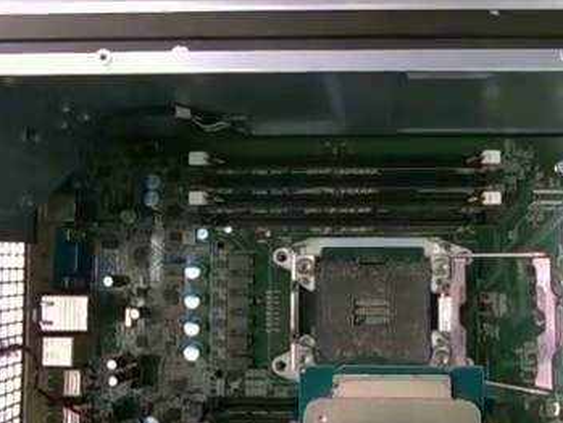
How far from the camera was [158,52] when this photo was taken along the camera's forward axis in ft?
0.640

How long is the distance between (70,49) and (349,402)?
131mm

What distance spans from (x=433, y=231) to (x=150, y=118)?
14.9cm

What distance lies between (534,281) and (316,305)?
0.113 metres

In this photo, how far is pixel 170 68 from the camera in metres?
0.195

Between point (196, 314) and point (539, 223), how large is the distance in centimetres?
18.4

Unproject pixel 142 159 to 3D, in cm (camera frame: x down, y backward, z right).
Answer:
(-2.8, -34.9, -7.3)

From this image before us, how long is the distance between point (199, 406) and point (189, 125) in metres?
0.137

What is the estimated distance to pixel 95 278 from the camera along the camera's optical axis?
0.348 meters

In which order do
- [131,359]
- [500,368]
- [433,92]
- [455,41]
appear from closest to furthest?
1. [455,41]
2. [433,92]
3. [500,368]
4. [131,359]

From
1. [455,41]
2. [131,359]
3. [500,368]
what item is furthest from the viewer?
[131,359]

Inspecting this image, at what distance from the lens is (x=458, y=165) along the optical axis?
0.323m

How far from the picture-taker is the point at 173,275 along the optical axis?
1.125ft

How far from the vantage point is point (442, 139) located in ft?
1.069

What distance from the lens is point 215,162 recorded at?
0.335 meters

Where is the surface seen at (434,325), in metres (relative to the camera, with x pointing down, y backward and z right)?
(0.058, -0.319, 0.078)

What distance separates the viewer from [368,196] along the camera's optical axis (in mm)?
330

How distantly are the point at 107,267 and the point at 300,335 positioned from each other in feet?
0.354

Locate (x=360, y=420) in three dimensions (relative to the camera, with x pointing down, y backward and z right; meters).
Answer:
(0.050, -0.151, 0.019)

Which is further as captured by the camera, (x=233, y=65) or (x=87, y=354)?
(x=87, y=354)

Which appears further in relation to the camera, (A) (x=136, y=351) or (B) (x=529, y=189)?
(A) (x=136, y=351)

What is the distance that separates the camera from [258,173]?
13.33 inches
